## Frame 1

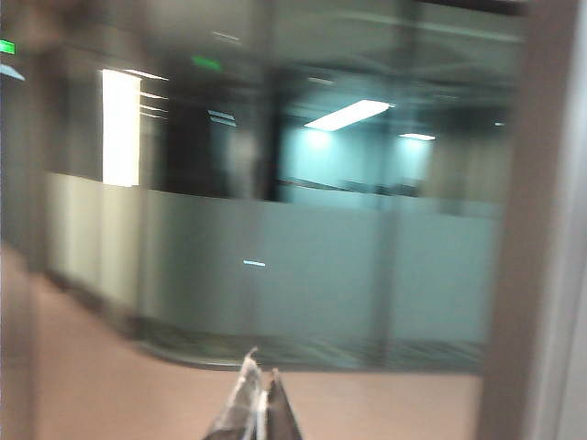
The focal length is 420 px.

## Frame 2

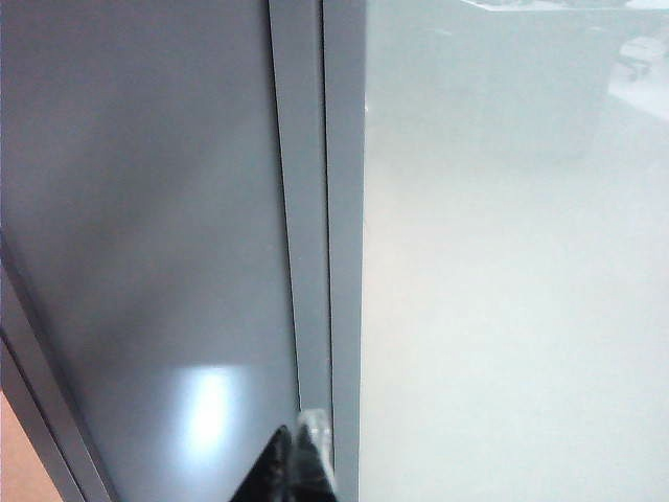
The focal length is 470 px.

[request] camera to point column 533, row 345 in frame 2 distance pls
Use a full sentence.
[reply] Looking through the camera, point column 533, row 345 in frame 2 is about 0.44 meters away.
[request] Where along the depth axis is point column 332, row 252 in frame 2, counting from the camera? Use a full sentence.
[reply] From where the picture was taken, point column 332, row 252 in frame 2 is about 0.33 meters away.
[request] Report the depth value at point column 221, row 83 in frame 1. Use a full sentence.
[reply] The z-distance from the camera to point column 221, row 83 in frame 1 is 2.67 meters.
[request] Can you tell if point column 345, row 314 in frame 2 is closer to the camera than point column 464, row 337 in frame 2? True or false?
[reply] True
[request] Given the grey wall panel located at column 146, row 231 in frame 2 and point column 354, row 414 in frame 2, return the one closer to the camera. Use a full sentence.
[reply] Comparing the grey wall panel located at column 146, row 231 in frame 2 and point column 354, row 414 in frame 2, the smaller distance from the camera belongs to the grey wall panel located at column 146, row 231 in frame 2.
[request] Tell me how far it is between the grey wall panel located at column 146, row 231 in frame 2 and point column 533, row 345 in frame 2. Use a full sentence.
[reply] Between the grey wall panel located at column 146, row 231 in frame 2 and point column 533, row 345 in frame 2, the distance is 0.34 meters.
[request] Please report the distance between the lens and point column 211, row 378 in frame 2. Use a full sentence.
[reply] Point column 211, row 378 in frame 2 lies at roughly 0.40 meters from the camera.
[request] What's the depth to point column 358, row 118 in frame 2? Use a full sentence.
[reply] The range from the camera to point column 358, row 118 in frame 2 is 0.28 meters.
